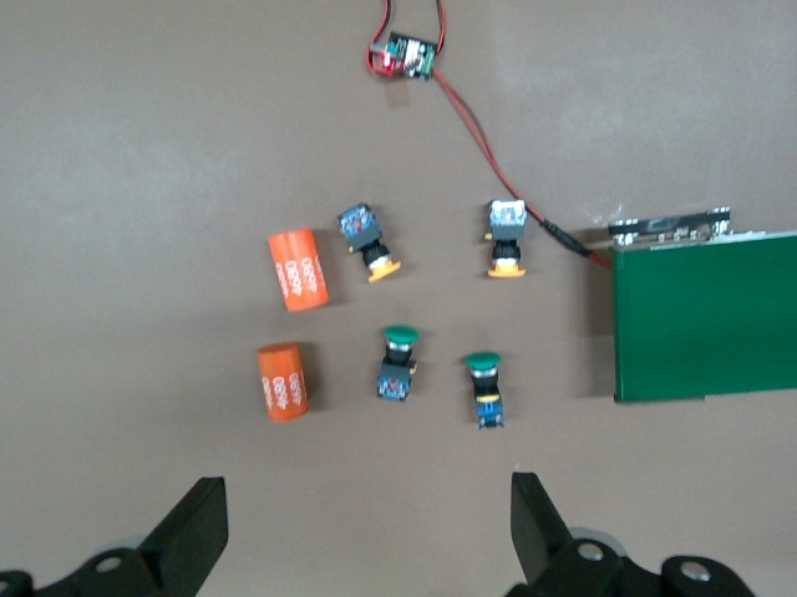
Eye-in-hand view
| the orange cylinder at (294, 251) est. width | 44 millimetres |
| the orange cylinder at (294, 251) end-to-end length | 81 millimetres |
| Euclidean the green-capped button at (480, 361)–the orange cylinder at (294, 251) | 227 millimetres |
| estimated depth of the orange cylinder at (294, 251) | 495 millimetres |
